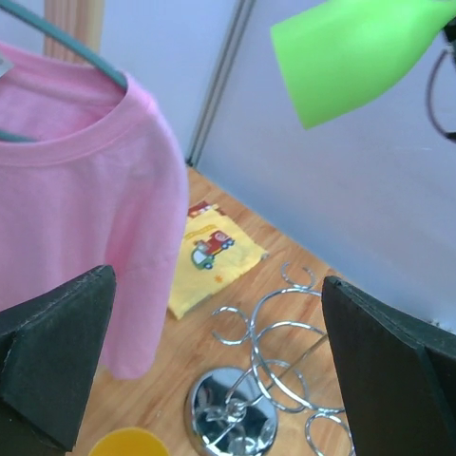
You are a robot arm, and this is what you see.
Question: Are the fingertips left or right of the yellow cup near 130,441 from this viewpoint?
Answer: Right.

Question: If you had to move the pink shirt near 9,218 by hand to line it up with the gripper, which sideways direction in the image would you move it?
Answer: Right.

Question: With respect to the pink shirt near 9,218, does the yellow cup near 130,441 appear down or up in the frame?
Answer: Down.

